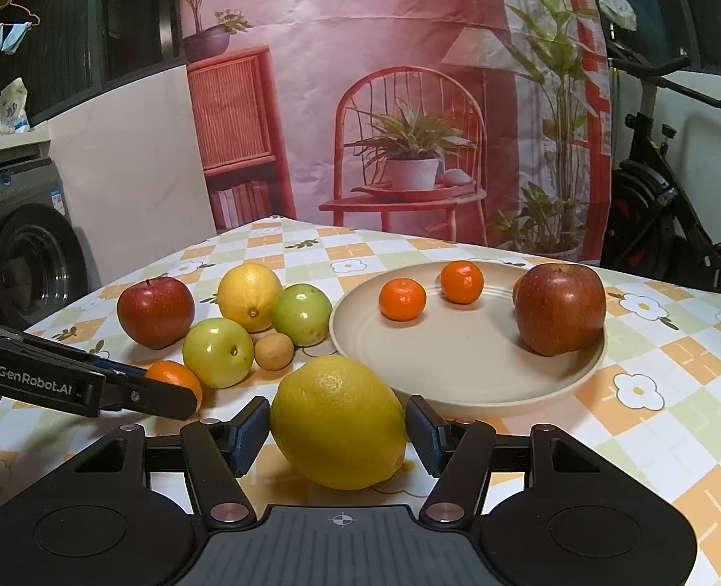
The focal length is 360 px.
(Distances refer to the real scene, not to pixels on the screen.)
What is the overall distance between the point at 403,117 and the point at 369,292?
0.71 meters

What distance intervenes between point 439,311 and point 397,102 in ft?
2.39

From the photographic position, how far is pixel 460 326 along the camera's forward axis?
27.2 centimetres

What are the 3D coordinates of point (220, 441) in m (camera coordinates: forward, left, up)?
(0.094, 0.040, -0.042)

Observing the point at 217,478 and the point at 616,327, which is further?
the point at 616,327

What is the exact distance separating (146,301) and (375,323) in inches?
7.31

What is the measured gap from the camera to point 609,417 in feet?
0.56

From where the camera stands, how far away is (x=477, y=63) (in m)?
0.81

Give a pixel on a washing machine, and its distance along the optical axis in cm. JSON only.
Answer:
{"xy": [26, 256], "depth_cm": 84.3}

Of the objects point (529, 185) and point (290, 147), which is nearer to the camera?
point (290, 147)

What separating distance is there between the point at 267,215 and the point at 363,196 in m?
0.25

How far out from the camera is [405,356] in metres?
0.24

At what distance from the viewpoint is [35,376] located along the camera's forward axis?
0.311ft

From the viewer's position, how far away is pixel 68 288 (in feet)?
3.15

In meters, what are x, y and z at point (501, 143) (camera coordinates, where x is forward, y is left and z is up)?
(0.912, -0.396, 0.419)

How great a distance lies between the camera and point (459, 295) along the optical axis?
296 millimetres

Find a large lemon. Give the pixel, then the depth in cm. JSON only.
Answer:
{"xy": [339, 421], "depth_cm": 11.8}

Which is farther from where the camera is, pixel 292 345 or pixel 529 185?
pixel 529 185

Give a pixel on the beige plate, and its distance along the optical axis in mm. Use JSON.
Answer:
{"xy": [453, 374], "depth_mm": 222}

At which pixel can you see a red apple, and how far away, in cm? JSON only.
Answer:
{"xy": [560, 308], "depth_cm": 19.9}

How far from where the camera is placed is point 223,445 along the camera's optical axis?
0.09 metres
